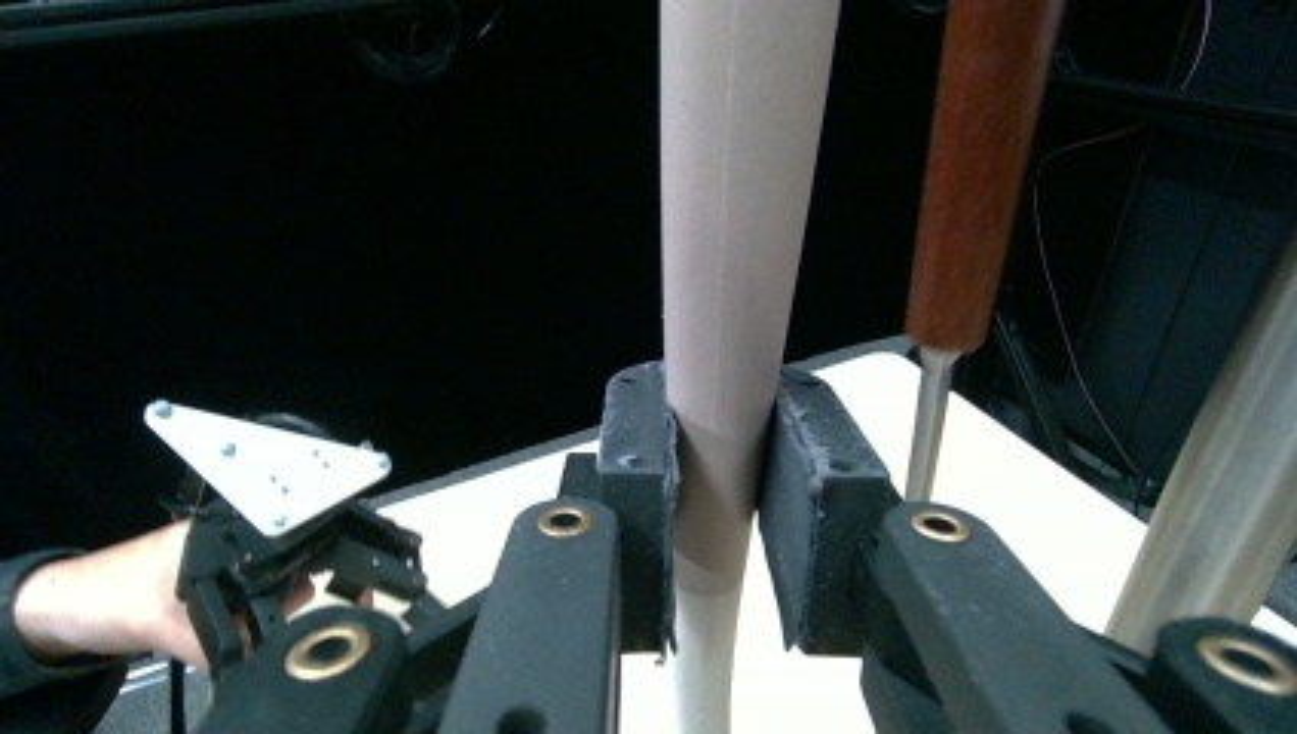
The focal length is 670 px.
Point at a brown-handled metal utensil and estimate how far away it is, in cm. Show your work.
Pixel: (980, 169)
Edge pixels: (917, 233), (1004, 253)
Size in the image = sqrt((1004 - 917)^2 + (253 - 233)^2) = 89 px
Real size: about 1.7 cm
Depth = focal length * real size / size in the image = 670 * 1.7 / 89 = 12.8 cm
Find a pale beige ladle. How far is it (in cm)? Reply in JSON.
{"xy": [741, 230], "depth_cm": 7.1}
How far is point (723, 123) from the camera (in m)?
0.065
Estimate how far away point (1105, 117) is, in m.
1.141
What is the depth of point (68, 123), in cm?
78.6
